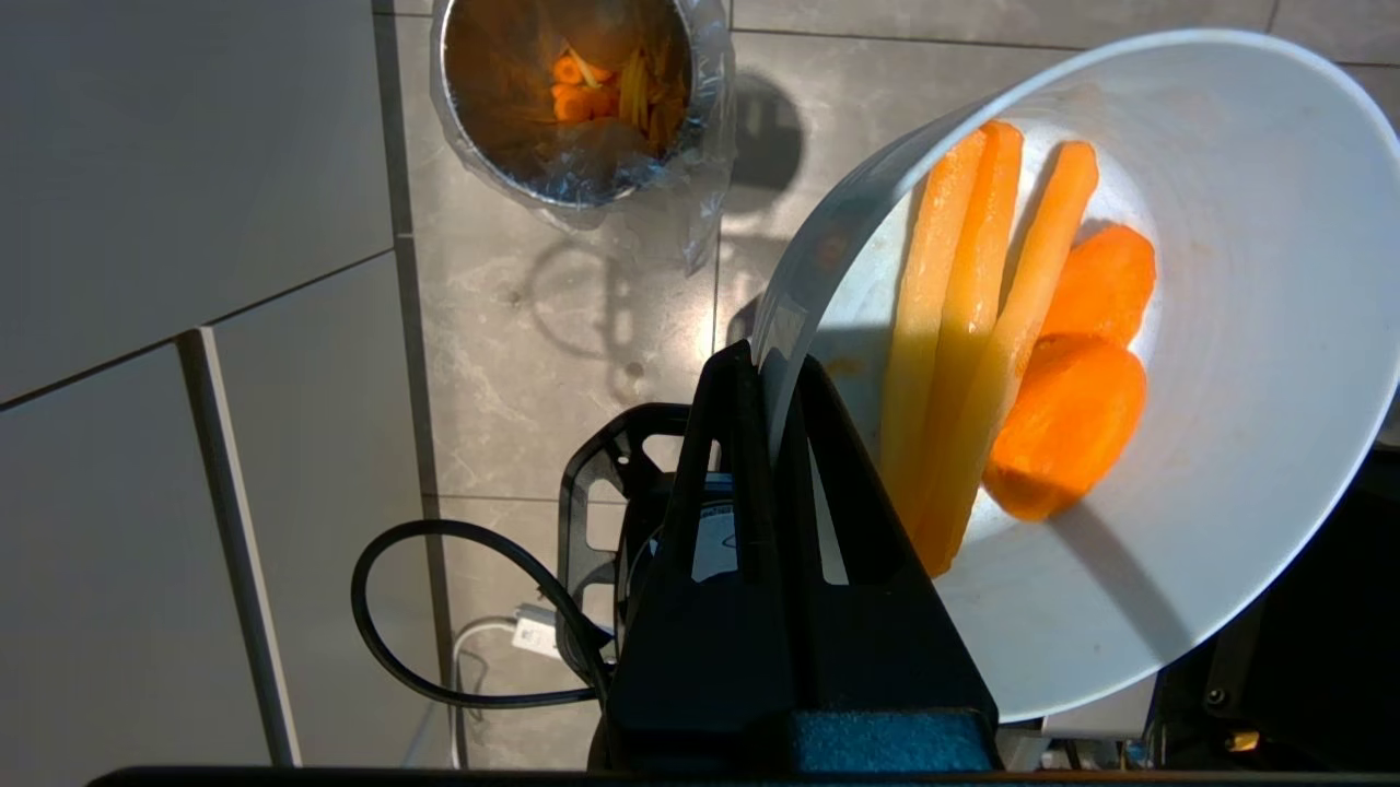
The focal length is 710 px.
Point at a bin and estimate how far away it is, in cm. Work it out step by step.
Pixel: (573, 165)
Edges: (445, 136), (734, 136)
Apparent span = 734 - 445 = 289 px
Actual span ≈ 22.4 cm
Depth = focal length * actual span / apparent span = 710 * 22.4 / 289 = 55.0 cm
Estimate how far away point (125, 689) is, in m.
0.416
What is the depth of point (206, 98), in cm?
44.8
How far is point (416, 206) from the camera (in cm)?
83.8
